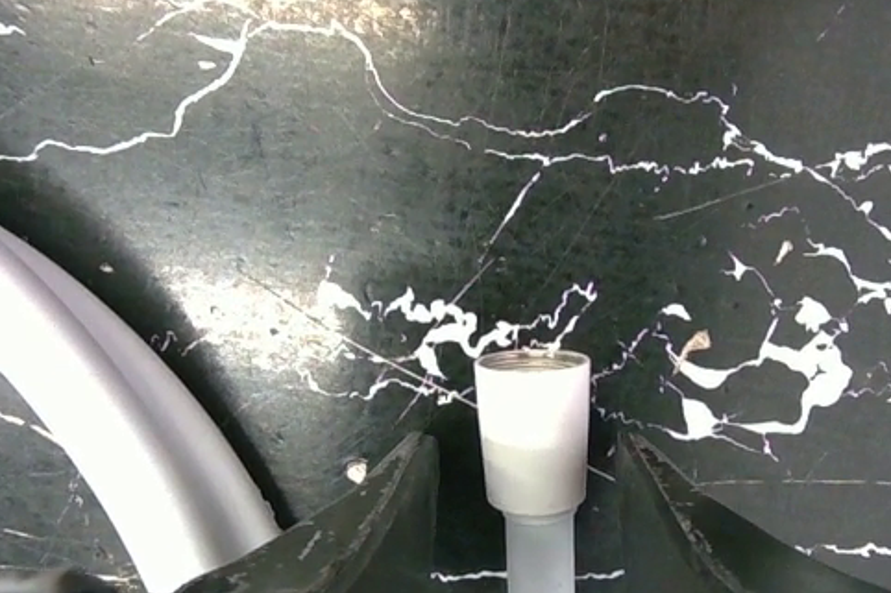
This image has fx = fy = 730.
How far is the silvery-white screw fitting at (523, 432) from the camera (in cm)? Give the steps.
Physical size ≈ 2.1 cm
Opposite edges: (479, 432), (588, 432)
Size in the image = 588 - 479 = 109 px
Distance = focal length · physical size / size in the image = 730 · 2.1 / 109 = 14.1 cm
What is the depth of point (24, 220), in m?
0.14
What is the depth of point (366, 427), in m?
0.15
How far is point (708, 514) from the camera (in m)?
0.10
